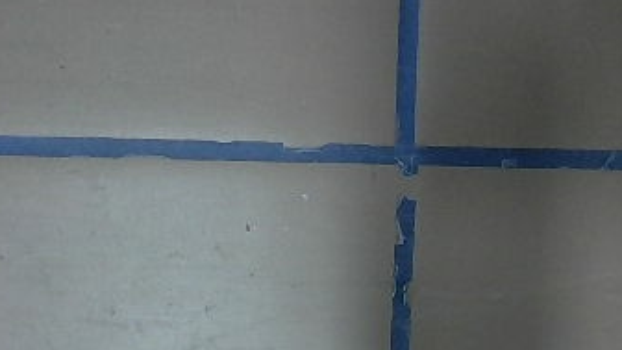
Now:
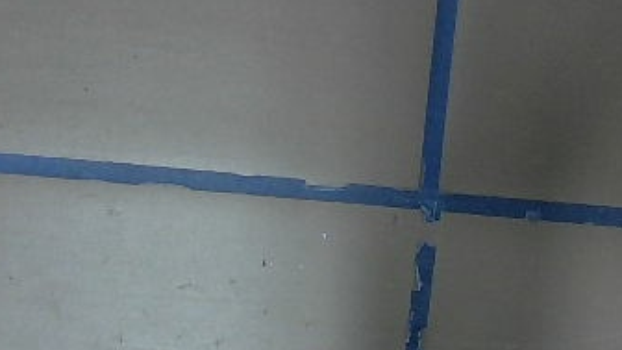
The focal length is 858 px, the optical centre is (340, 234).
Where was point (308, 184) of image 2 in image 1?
[285, 146]
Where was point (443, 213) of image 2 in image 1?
[420, 167]
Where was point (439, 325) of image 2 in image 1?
[424, 277]
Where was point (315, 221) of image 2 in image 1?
[295, 183]
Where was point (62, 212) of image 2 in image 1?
[46, 189]
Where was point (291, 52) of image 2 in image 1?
[260, 18]
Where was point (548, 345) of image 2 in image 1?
[532, 291]
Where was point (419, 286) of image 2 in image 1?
[401, 240]
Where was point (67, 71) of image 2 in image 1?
[42, 50]
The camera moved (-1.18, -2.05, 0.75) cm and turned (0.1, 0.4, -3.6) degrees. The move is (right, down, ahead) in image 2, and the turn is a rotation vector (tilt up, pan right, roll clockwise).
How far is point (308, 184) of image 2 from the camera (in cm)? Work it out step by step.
Same point in image 1: (285, 146)
Lens distortion: small
Without the rotation = (285, 146) rotated by (-0.1, -0.4, 3.6) degrees = (285, 144)
Disparity in y = 144 - 184 = -40 px
Pixels from centre = 144 - 234 = -90 px
Depth = (focal length × move down - pixels from centre × move ahead) / disparity = (858 × (-2.05) - (-90) × 0.75) / (-40) = (-1758.9 - (-67.5)) / (-40) = -1691.4 / (-40) = 42.3 cm
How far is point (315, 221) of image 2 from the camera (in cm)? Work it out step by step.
Same point in image 1: (295, 183)
Lens distortion: small
Without the rotation = (295, 183) rotated by (-0.1, -0.4, 3.6) degrees = (292, 182)
Disparity in y = 182 - 221 = -39 px
Pixels from centre = 182 - 234 = -52 px
Depth = (focal length × move down - pixels from centre × move ahead) / disparity = (858 × (-2.05) - (-52) × 0.75) / (-39) = (-1758.9 - (-39)) / (-39) = -1719.9 / (-39) = 44.1 cm
